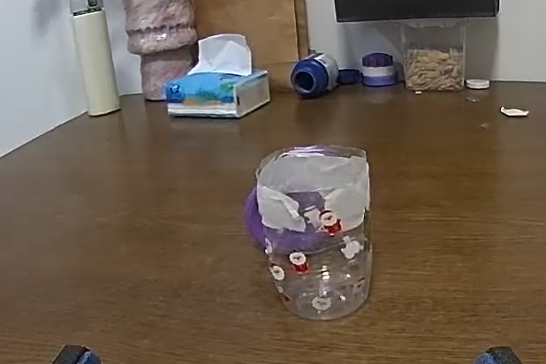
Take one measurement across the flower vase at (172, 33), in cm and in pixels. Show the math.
Actual span: about 13.0 cm
Endpoints: (127, 39), (197, 31)
Span in pixels = sqrt((197 - 127)^2 + (39 - 31)^2) = 70 px
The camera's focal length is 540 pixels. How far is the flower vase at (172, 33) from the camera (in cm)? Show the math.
Distance = focal length * actual span / span in pixels = 540 * 13.0 / 70 = 100.3 cm
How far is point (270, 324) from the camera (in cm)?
33.4
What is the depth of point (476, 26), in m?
0.876
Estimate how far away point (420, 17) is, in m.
0.775
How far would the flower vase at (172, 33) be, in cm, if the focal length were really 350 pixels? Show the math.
Distance = focal length * actual span / span in pixels = 350 * 13.0 / 70 = 65.0 cm
